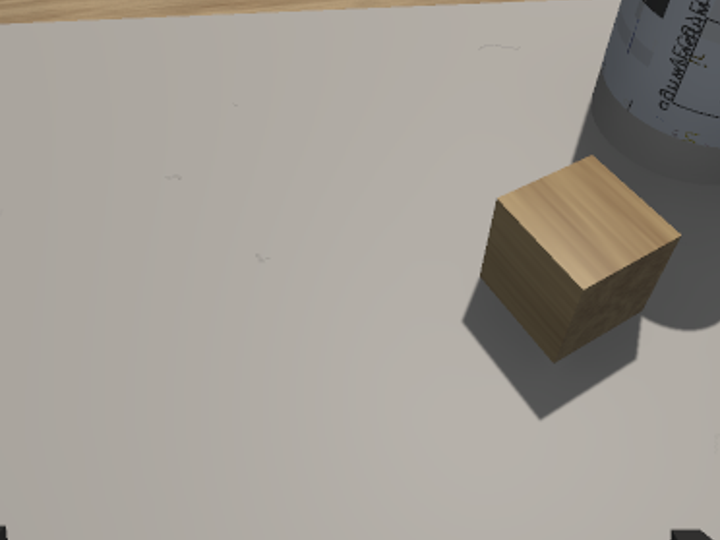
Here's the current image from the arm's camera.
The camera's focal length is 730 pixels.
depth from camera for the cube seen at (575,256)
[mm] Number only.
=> 153
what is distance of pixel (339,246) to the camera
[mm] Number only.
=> 192
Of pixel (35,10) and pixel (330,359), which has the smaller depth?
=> pixel (330,359)
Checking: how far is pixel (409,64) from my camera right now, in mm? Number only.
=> 240
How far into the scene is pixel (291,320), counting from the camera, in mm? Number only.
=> 178
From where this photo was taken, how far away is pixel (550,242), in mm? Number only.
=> 155
